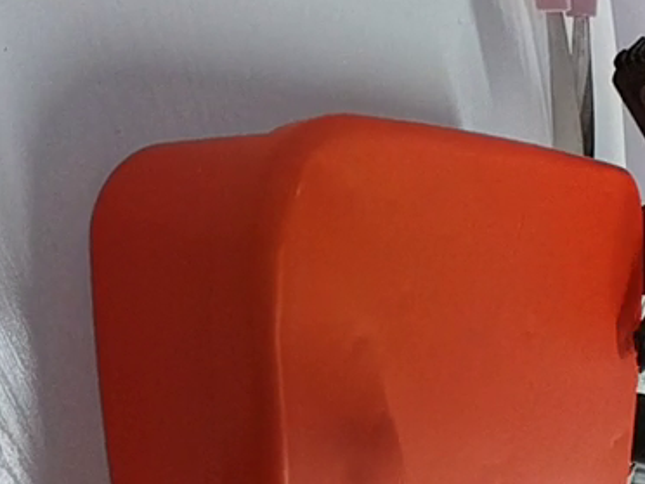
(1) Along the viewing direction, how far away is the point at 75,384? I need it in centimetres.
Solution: 12.3 centimetres, roughly.
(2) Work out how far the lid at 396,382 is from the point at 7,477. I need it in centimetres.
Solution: They're about 8.7 centimetres apart.
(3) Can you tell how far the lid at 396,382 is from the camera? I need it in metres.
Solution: Close to 0.105 metres.
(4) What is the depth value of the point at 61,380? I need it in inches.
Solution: 4.7 inches from the camera.
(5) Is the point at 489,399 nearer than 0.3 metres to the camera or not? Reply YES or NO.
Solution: YES
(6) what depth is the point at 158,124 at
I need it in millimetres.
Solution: Its depth is about 136 millimetres.
